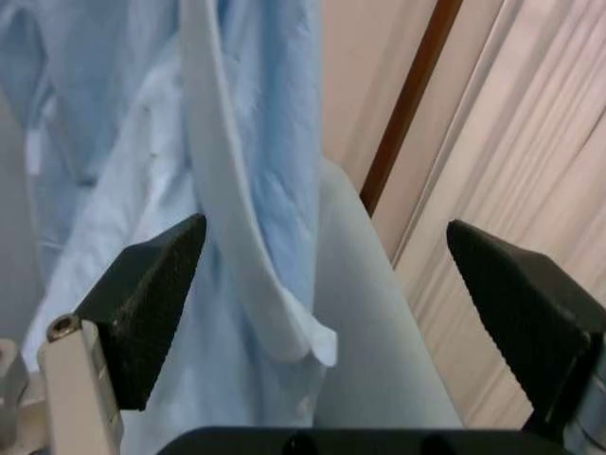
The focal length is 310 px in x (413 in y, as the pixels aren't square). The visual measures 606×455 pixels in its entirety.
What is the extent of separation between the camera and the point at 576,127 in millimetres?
817

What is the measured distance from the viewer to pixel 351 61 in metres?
0.74

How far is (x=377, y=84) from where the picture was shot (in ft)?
2.64

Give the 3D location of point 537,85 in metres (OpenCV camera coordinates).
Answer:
(0.649, -0.292, 0.830)

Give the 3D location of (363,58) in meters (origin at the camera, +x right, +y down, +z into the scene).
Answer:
(0.156, -0.315, 0.755)

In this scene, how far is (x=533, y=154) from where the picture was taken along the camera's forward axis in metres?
0.81

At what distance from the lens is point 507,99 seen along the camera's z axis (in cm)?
84.4

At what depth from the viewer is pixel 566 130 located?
2.692 feet

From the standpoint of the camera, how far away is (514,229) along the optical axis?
87.7 cm

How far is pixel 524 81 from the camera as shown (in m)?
0.83

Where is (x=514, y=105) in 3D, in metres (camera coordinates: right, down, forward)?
(0.594, -0.255, 0.842)

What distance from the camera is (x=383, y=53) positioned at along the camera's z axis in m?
0.77
